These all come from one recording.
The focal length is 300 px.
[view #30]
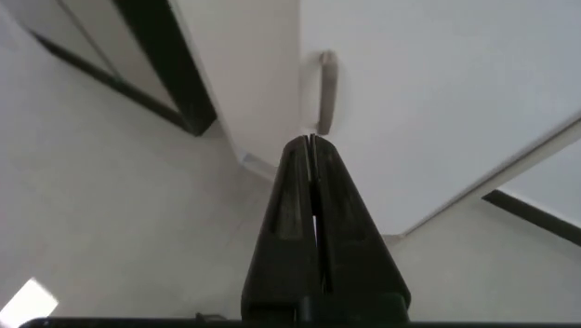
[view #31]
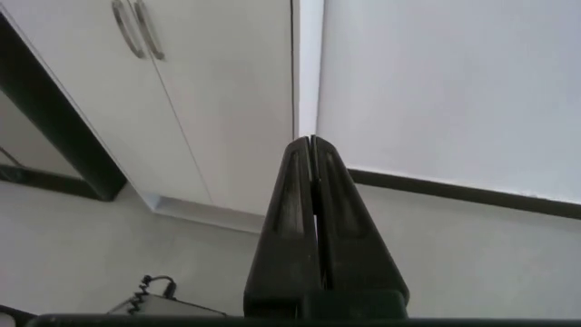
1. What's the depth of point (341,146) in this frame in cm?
100.6
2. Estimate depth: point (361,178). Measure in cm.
109.6
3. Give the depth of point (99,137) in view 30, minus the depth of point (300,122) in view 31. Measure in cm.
34.1
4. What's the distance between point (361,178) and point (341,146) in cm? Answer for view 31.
17.0
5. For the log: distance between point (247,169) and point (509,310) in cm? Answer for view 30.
80.3
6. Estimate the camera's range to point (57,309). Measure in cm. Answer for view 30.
84.7
